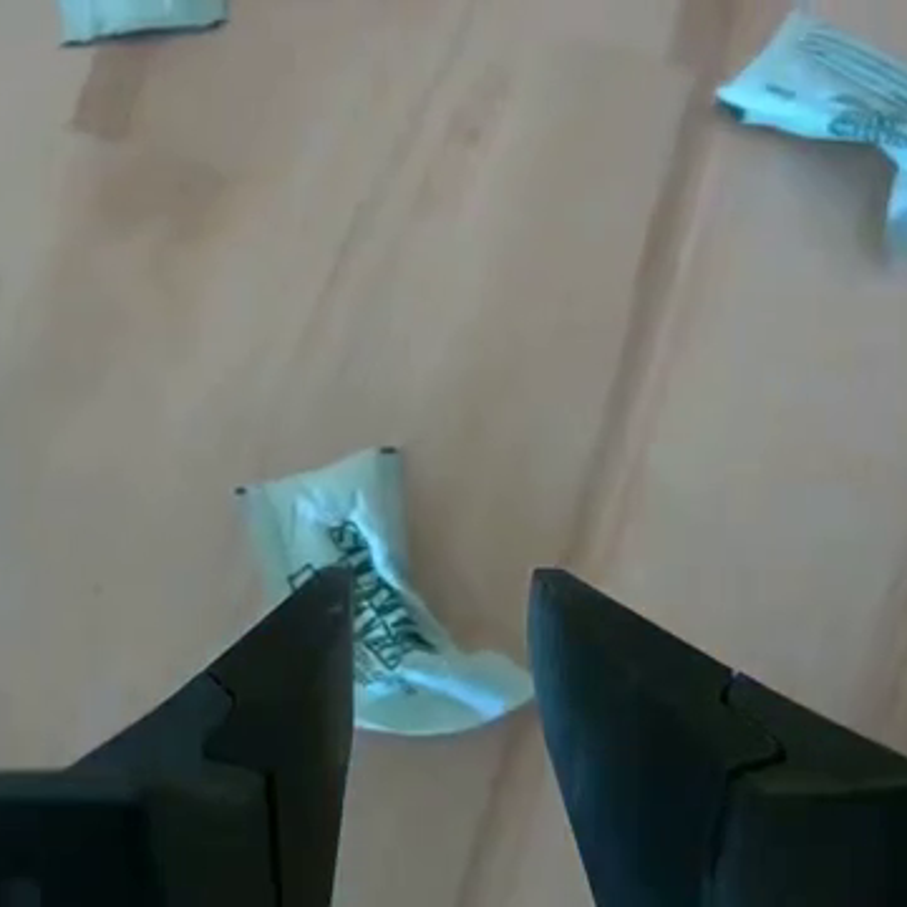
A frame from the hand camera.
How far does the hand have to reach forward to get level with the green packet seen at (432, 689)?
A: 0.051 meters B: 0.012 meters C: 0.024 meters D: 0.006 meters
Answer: C
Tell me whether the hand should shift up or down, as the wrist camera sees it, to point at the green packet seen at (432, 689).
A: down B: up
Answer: A
